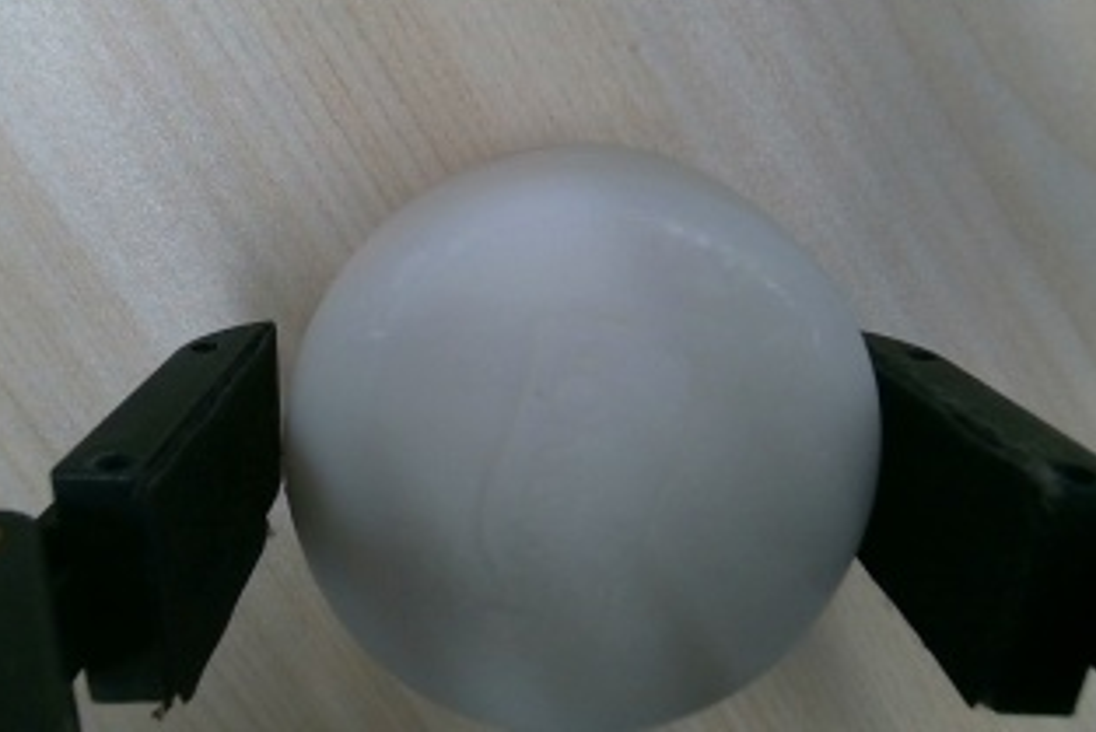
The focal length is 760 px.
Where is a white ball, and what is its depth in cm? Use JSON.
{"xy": [583, 415], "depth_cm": 7.0}
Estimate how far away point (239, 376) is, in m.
0.078
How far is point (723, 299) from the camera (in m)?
0.069
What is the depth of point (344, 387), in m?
0.072
